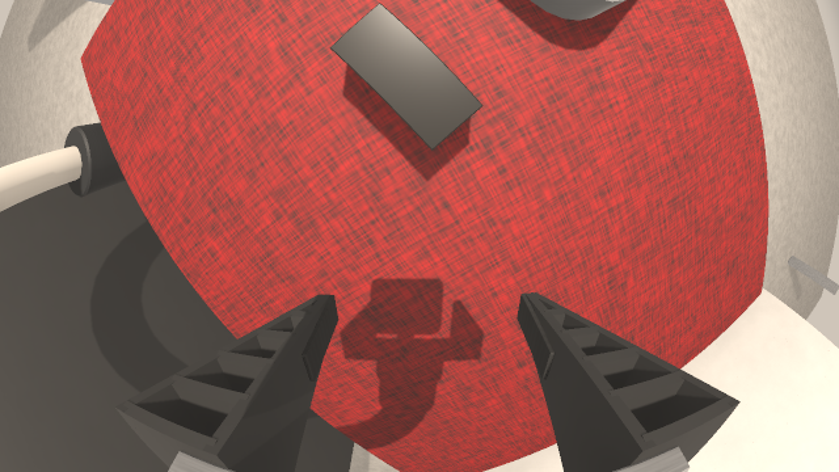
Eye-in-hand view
Input: Please say if the box at 407,75 is on the left or right of the tool. Tell me briefly.
Output: Left for the box at 407,75.
Input: What forward advance puts the fingertips level with the box at 407,75? Use cm. Tell me briefly.
Output: I'd say 10 centimeters.
Input: Say whether I should move up or down, in my camera's view, to point at the box at 407,75. Tell me briefly.
Output: Go up to aim at the box at 407,75.
Input: What left/right and up/down correction puts the spot at pixel 214,298 dead ahead of the jaws? Use cm. Tell me briefly.
Output: Just 22 centimeters to the left and 10 centimeters down.
Input: How much does the wrist need to advance for the fingertips to be even with the spot at pixel 484,344? Use cm. Tell me briefly.
Output: Around 14 centimeters to go.
